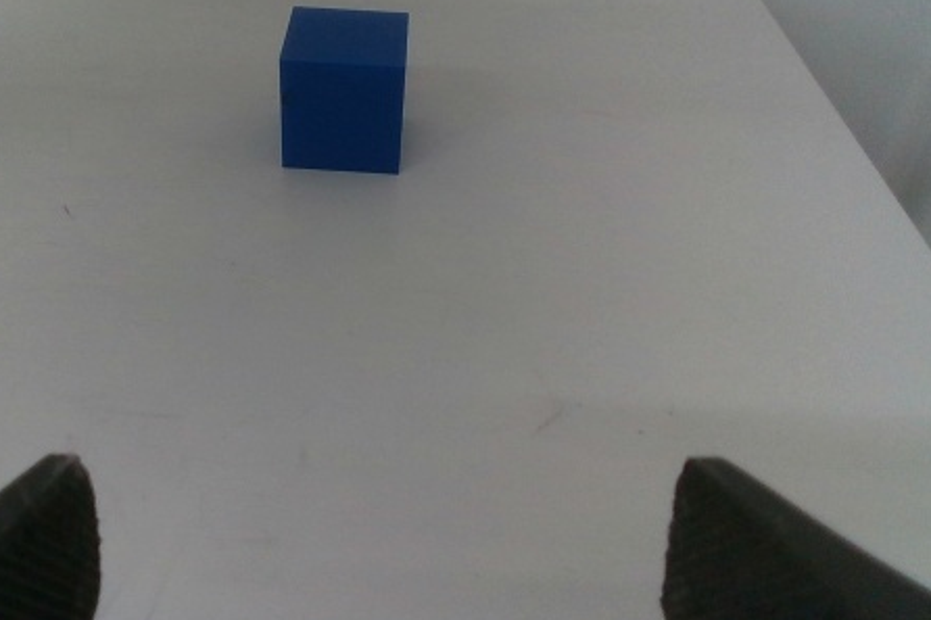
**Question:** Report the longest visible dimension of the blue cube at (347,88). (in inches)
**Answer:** Around 2.9 in

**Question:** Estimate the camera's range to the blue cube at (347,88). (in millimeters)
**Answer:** Around 384 mm

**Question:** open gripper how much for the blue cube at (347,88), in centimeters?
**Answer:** Around 5.0 cm

